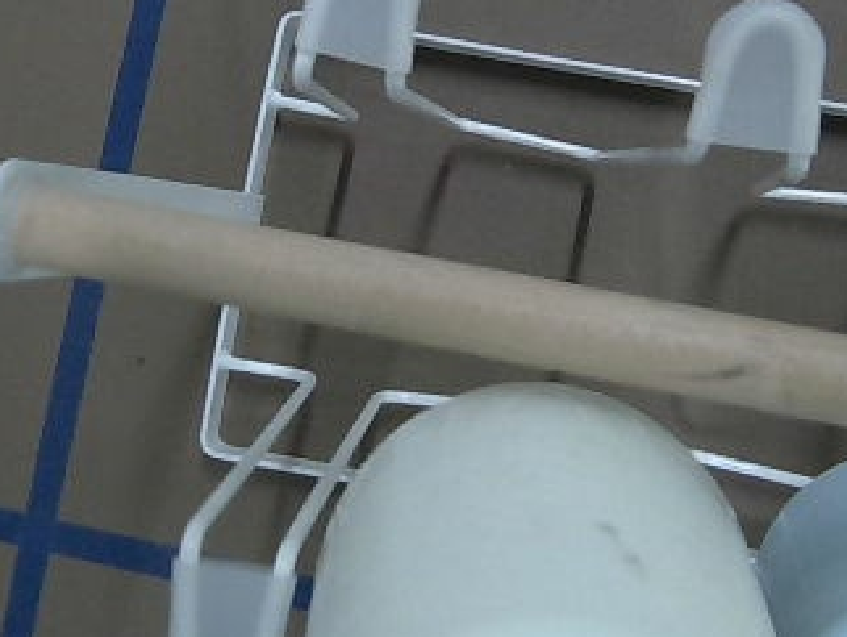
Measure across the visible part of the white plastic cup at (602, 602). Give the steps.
Real size: about 5.7 cm
Edges: (314, 602), (761, 602)
Apparent size = 761 - 314 = 447 px
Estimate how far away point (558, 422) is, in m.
0.17
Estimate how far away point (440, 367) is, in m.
0.36
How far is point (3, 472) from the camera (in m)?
0.37
